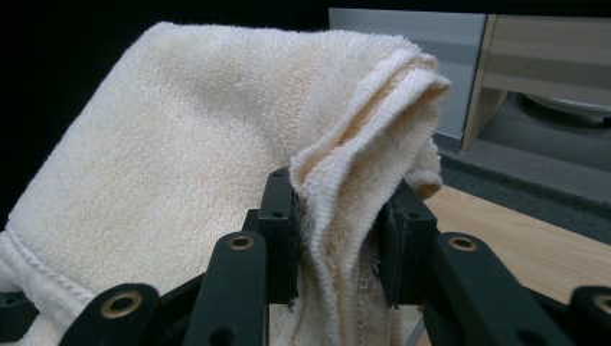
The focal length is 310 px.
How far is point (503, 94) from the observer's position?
64.46 inches

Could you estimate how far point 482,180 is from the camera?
128.7 centimetres

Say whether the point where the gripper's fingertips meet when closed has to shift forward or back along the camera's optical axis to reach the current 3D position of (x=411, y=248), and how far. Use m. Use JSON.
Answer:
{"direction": "back", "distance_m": 0.039}

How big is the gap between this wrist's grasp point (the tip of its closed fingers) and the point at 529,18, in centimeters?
127.7

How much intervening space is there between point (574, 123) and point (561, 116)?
0.07 m

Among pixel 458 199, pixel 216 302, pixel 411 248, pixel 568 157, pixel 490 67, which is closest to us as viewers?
pixel 216 302

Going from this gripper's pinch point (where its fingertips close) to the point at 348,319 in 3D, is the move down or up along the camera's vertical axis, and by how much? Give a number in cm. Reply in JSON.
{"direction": "down", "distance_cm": 3.1}

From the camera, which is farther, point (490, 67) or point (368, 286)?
point (490, 67)

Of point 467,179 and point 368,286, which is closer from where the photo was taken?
point 368,286

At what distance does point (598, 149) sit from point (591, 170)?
0.17 meters

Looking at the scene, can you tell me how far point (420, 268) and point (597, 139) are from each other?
1808mm

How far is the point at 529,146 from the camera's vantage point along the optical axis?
4.571ft

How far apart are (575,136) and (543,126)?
0.426 feet

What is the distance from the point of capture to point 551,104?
1.48 meters

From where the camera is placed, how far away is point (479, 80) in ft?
4.01

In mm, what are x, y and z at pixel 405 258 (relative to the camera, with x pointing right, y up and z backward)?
(24, -20, -74)

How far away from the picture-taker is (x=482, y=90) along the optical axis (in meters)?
1.27

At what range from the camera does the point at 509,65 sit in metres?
1.13

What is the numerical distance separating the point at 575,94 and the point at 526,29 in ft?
0.92

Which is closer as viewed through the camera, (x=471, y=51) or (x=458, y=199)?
(x=458, y=199)

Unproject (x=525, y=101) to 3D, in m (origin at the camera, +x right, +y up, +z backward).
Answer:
(1.194, 0.385, -1.685)

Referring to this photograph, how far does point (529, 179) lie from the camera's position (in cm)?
123.7

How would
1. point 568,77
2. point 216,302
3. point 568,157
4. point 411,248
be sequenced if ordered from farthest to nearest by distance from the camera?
point 568,157 → point 568,77 → point 411,248 → point 216,302

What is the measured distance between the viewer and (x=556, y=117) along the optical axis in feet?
5.02

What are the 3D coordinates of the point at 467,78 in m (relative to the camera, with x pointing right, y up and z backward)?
(0.645, 0.373, -1.236)

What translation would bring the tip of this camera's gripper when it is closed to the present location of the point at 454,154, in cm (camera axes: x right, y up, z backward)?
(67.5, 8.7, -131.5)

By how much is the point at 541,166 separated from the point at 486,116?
0.34m
